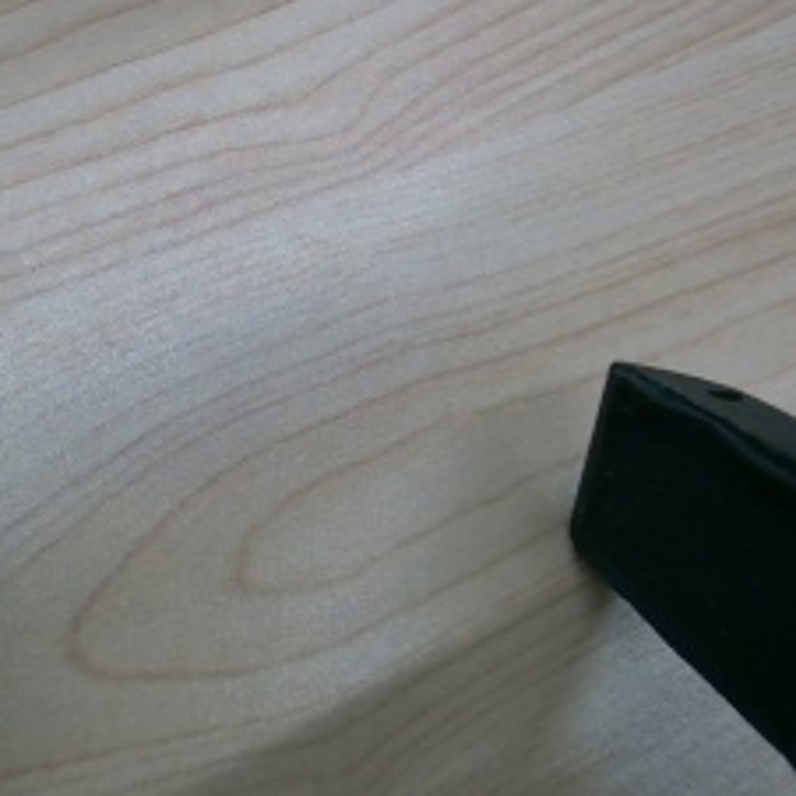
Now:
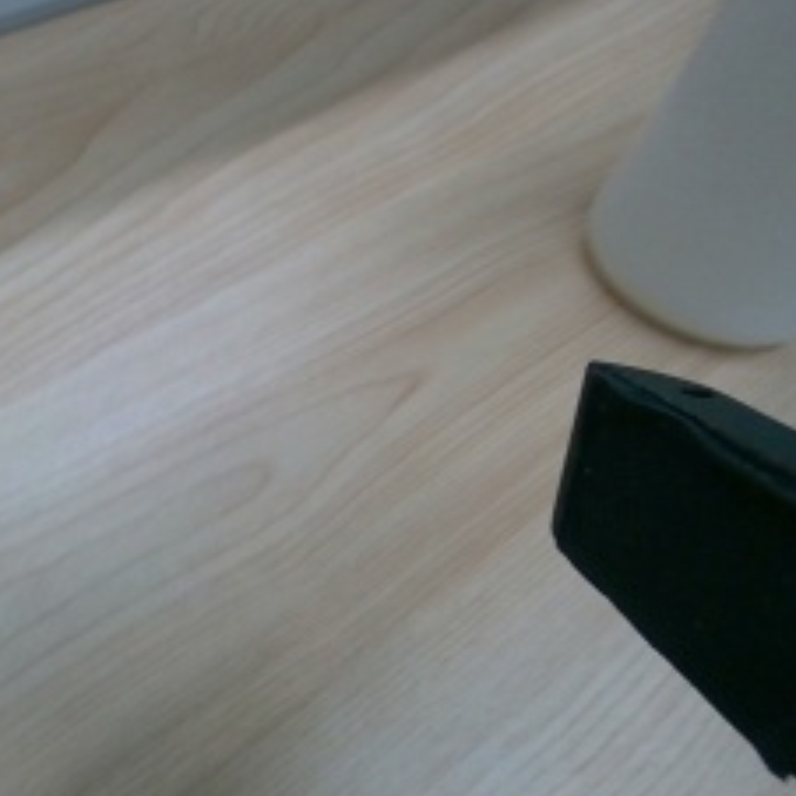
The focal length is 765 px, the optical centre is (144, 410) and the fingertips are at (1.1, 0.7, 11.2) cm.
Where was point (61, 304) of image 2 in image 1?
[542, 13]
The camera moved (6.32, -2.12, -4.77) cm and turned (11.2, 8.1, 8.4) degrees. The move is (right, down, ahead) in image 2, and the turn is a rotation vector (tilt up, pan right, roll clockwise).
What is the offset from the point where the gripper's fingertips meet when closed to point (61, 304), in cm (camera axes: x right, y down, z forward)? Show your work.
Match in image 1: (542, 13)
Lens distortion: small
With the camera's turn undone = (542, 13) rotated by (-11.2, -8.1, -8.4) degrees = (346, 164)
Disparity in x = 346 - 61 = 285 px
Pixels from centre = 346 - 144 = 202 px
Depth = (focal length * move right - pixels from centre * move ahead) / disparity = (765 * 6.32 - 202 * (-4.77)) / 285 = (4834.8 - (-963.54)) / 285 = 5798.34 / 285 = 20.3 cm
Right of the camera = (x - centre x) * depth / focal length = (61 - 144) * 20.3 / 765 = -2.2 cm
Down from the camera = (y - centre y) * depth / focal length = (304 - 410) * 20.3 / 765 = -2.8 cm
From the fingertips = (right, down, depth) - fingertips = (-2.2, -2.8, 20.3) - (1.1, 0.7, 11.2) = (-3.3, -3.5, 9.1) cm
Is that point where the fingertips would close? no
